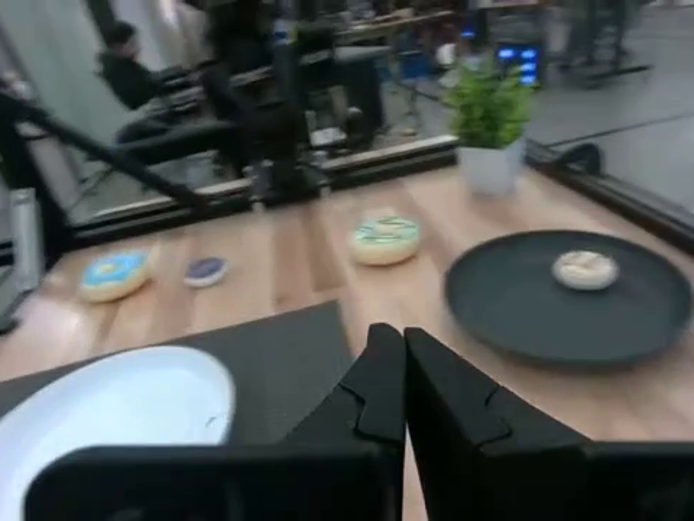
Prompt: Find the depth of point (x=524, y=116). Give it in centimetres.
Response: ~58.2 cm

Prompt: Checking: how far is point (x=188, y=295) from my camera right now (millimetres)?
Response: ~538 mm

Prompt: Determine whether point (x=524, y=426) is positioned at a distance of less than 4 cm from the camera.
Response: no

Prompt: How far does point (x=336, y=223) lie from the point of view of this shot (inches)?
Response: ~25.5 in

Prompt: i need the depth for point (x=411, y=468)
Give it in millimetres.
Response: ~295 mm

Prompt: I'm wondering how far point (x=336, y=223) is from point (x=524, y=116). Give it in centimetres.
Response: ~27.6 cm

